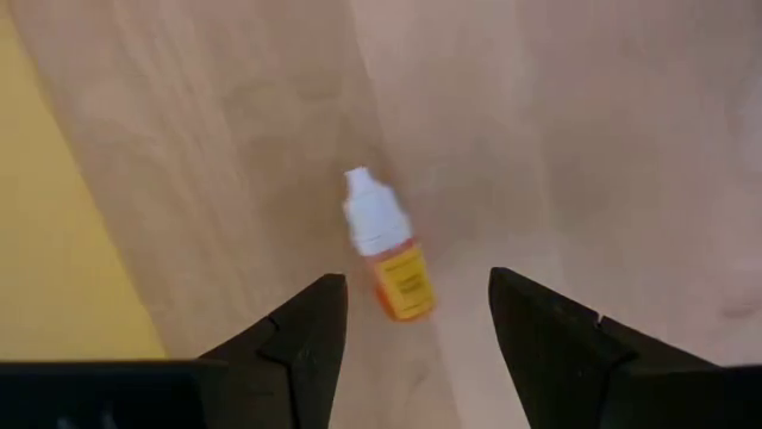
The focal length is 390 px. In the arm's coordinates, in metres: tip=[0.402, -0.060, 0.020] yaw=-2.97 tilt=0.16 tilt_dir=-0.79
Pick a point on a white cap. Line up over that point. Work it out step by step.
White cap: pixel (376, 218)
Where the gripper would land: (420, 276)
Gap right in the picture: about -0.013 m
Gap up in the picture: about 0.017 m
Picture right, in the arm's axes = (cos(yaw), sin(yaw)) = (cos(-2.97), sin(-2.97)) = (-0.985, -0.171)
Picture up, in the arm's axes = (-sin(yaw), cos(yaw)) = (0.171, -0.985)
Move = gap right * picture right + gap up * picture up = -0.013 * (-0.985, -0.171) + 0.017 * (0.171, -0.985) = (0.016, -0.015) m
Target = tip + move = (0.402, -0.060) + (0.016, -0.015) = (0.418, -0.075) m
Length of the move = sqrt(0.016^2 + (-0.015)^2) = 0.022 m
Lined up before moving (within 0.02 m)? 0.022 >= 0.02, so no
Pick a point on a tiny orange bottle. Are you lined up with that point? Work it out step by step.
Tiny orange bottle: pixel (385, 242)
Where the gripper would land: (420, 276)
Gap right in the picture: about -0.010 m
Gap up in the picture: about 0.010 m
Picture right, in the arm's axes = (cos(yaw), sin(yaw)) = (cos(-2.97), sin(-2.97)) = (-0.985, -0.171)
Picture up, in the arm's axes = (-sin(yaw), cos(yaw)) = (0.171, -0.985)
Move = gap right * picture right + gap up * picture up = -0.010 * (-0.985, -0.171) + 0.010 * (0.171, -0.985) = (0.012, -0.008) m
Target = tip + move = (0.402, -0.060) + (0.012, -0.008) = (0.414, -0.068) m
Length of the move = sqrt(0.012^2 + (-0.008)^2) = 0.014 m
Lined up (within 0.02 m)? 0.014 < 0.02, so yes
